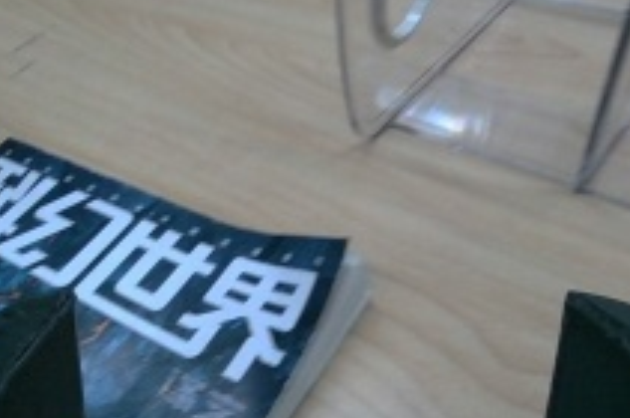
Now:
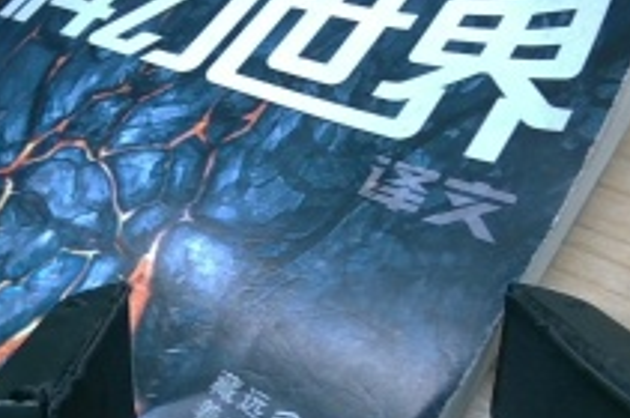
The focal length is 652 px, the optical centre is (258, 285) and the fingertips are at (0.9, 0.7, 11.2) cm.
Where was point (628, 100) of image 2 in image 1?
[318, 349]
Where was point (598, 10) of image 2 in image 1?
[307, 289]
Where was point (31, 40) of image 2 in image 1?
out of view
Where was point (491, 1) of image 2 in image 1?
[257, 265]
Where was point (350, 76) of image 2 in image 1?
[166, 306]
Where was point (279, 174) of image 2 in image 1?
[110, 374]
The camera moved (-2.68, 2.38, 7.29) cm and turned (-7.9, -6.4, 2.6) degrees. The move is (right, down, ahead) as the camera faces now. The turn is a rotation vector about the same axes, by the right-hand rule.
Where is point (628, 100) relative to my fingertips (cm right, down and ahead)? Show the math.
In image 1: (318, 349)
Lens distortion: small
With the camera's turn undone = (318, 349) rotated by (7.9, 6.4, -2.6) degrees = (393, 255)
Parallax in x = 393 - 628 = -235 px
Pixels from centre = 393 - 258 = 135 px
Depth = (focal length * move right - pixels from centre * move ahead) / parallax = (652 * (-2.68) - 135 * 7.29) / (-235) = (-1747.36 - 984.15) / (-235) = -2731.51 / (-235) = 11.6 cm
Right of the camera = (x - centre x) * depth / focal length = (628 - 258) * 11.6 / 652 = 6.6 cm
Down from the camera = (y - centre y) * depth / focal length = (100 - 285) * 11.6 / 652 = -3.3 cm
From the fingertips = (right, down, depth) - fingertips = (6.6, -3.3, 11.6) - (0.9, 0.7, 11.2) = (5.7, -4.0, 0.4) cm
Between the fingers? no
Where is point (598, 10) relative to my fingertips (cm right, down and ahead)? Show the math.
In image 1: (307, 289)
Lens distortion: small
With the camera's turn undone = (307, 289) rotated by (7.9, 6.4, -2.6) degrees = (380, 194)
Parallax in x = 380 - 598 = -218 px
Pixels from centre = 380 - 258 = 122 px
Depth = (focal length * move right - pixels from centre * move ahead) / parallax = (652 * (-2.68) - 122 * 7.29) / (-218) = (-1747.36 - 889.38) / (-218) = -2636.74 / (-218) = 12.1 cm
Right of the camera = (x - centre x) * depth / focal length = (598 - 258) * 12.1 / 652 = 6.3 cm
Down from the camera = (y - centre y) * depth / focal length = (10 - 285) * 12.1 / 652 = -5.1 cm
From the fingertips = (right, down, depth) - fingertips = (6.3, -5.1, 12.1) - (0.9, 0.7, 11.2) = (5.4, -5.8, 0.9) cm
Between the fingers? no
